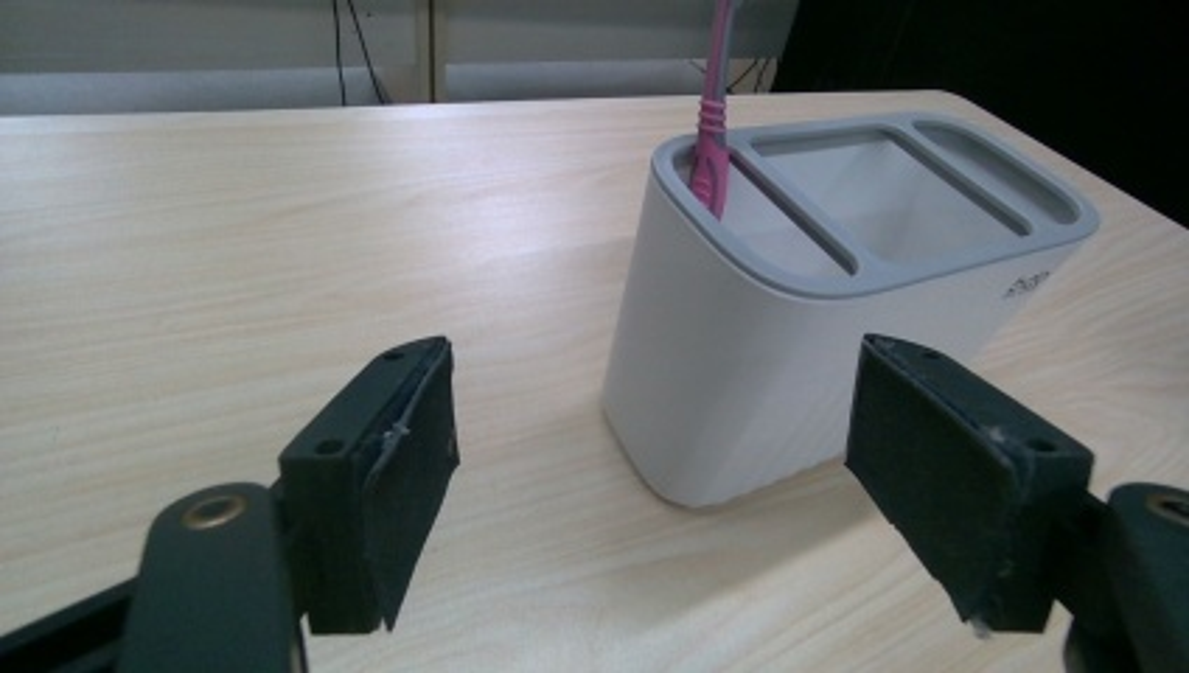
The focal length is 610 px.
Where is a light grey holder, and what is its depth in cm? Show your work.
Location: (898, 228)
Edges: (607, 406), (978, 129)
Apparent span = sqrt((978 - 607)^2 + (406 - 129)^2) = 463 px
True span ≈ 17.7 cm
Distance = focal length * true span / apparent span = 610 * 17.7 / 463 = 23.3 cm
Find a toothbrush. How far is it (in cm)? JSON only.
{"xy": [710, 161], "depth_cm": 18.2}
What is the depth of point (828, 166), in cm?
22.4
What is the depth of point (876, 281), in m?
0.151
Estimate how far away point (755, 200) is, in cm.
19.3
